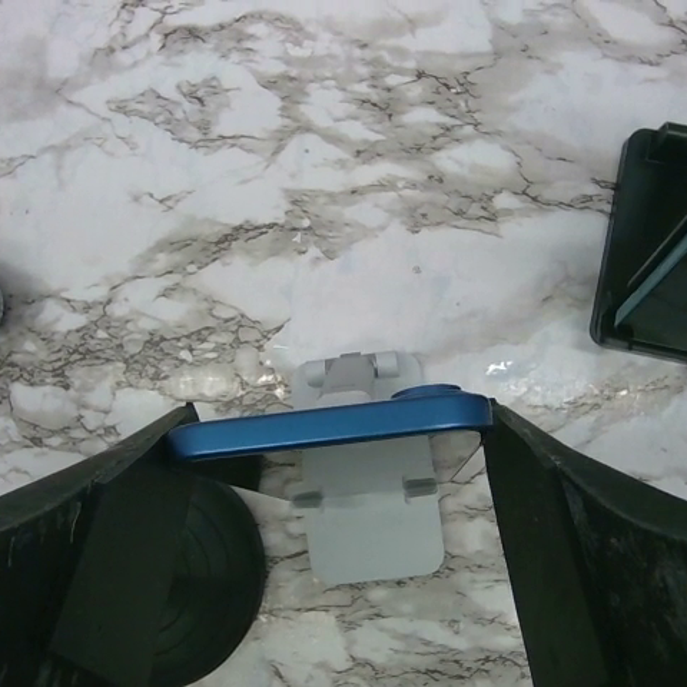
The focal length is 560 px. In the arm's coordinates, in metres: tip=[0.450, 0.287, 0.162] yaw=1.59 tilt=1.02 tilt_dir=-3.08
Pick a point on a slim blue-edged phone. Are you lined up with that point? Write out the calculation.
Slim blue-edged phone: at (431, 408)
Spot straight below the gripper: (340, 420)
Error right in the image: about 0.022 m
Error up in the image: about 0.002 m
Image right, in the arm's axes = (cos(yaw), sin(yaw)) = (cos(1.59), sin(1.59)) = (-0.019, 1.000)
Image up, in the arm's axes = (-sin(yaw), cos(yaw)) = (-1.000, -0.019)
Move = error right * image right + error up * image up = 0.022 * (-0.019, 1.000) + 0.002 * (-1.000, -0.019) = (-0.002, 0.022) m
Target = tip + move = (0.450, 0.287) + (-0.002, 0.022) = (0.448, 0.309) m
Length of the move = sqrt((-0.002)^2 + 0.022^2) = 0.022 m
Lined up (within 0.02 m)? 0.022 >= 0.02, so no
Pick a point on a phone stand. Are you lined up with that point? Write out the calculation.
Phone stand: at (679, 168)
Spot straight below the gripper: (340, 420)
Error right in the image: about 0.156 m
Error up in the image: about 0.125 m
Image right, in the arm's axes = (cos(yaw), sin(yaw)) = (cos(1.59), sin(1.59)) = (-0.019, 1.000)
Image up, in the arm's axes = (-sin(yaw), cos(yaw)) = (-1.000, -0.019)
Move = error right * image right + error up * image up = 0.156 * (-0.019, 1.000) + 0.125 * (-1.000, -0.019) = (-0.128, 0.154) m
Target = tip + move = (0.450, 0.287) + (-0.128, 0.154) = (0.322, 0.441) m
Length of the move = sqrt((-0.128)^2 + 0.154^2) = 0.200 m
Lined up (within 0.02 m)? 0.200 >= 0.02, so no
